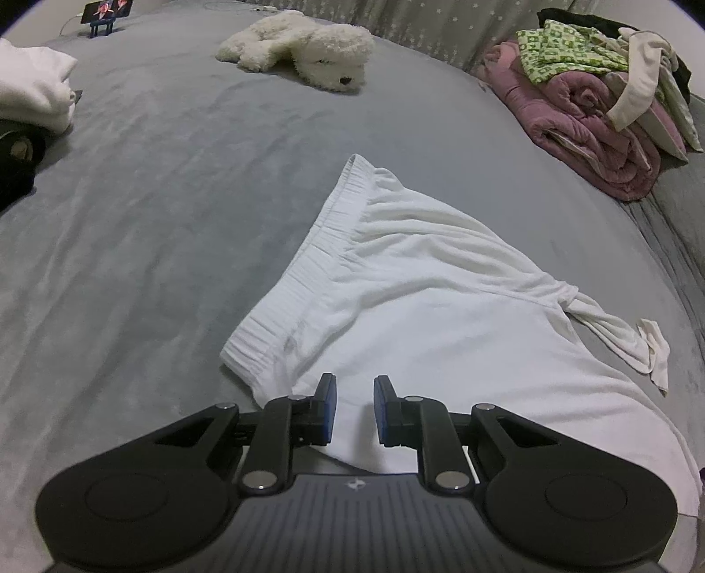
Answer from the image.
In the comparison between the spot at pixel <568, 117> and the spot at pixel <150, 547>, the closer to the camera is the spot at pixel <150, 547>.
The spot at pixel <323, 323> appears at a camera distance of 19.6 centimetres.
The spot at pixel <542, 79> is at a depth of 68.0 centimetres.
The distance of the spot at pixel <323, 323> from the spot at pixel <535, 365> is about 17.4 centimetres.
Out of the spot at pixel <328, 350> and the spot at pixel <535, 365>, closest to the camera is the spot at pixel <328, 350>.
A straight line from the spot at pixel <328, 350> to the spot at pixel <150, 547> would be 15.7 centimetres long.
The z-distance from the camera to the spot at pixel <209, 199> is 22.9 centimetres.
